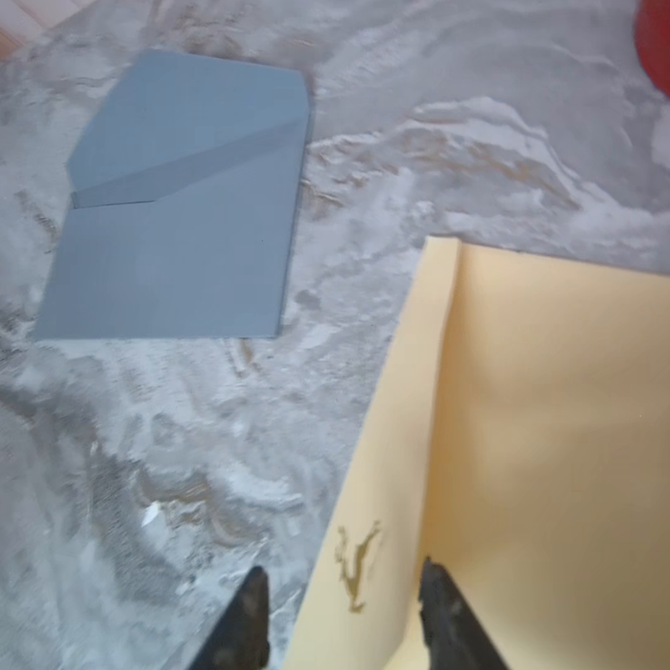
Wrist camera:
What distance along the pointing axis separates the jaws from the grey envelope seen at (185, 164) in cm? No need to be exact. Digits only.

20

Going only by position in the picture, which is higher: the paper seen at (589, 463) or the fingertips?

The paper seen at (589, 463)

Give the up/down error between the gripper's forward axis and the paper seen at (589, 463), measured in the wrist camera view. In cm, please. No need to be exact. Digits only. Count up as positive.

+1

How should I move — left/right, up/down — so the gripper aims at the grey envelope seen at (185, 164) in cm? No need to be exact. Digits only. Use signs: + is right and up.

(-10, +7)

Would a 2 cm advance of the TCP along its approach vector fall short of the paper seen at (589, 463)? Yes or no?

Yes

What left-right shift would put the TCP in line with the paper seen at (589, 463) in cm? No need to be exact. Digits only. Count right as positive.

+7

